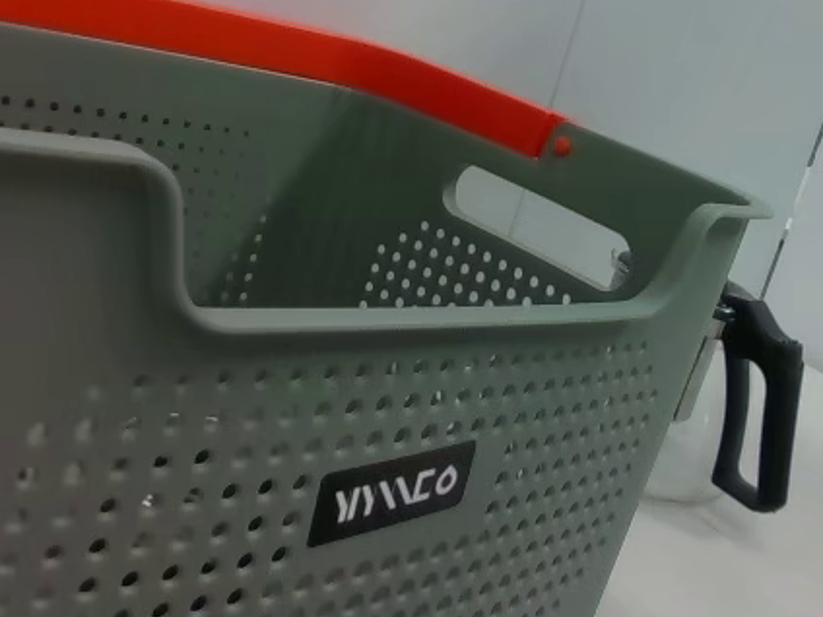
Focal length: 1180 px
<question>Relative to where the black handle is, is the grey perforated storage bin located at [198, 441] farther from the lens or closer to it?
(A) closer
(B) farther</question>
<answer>(A)</answer>
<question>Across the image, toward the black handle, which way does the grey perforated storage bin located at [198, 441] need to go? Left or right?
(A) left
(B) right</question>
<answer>(B)</answer>
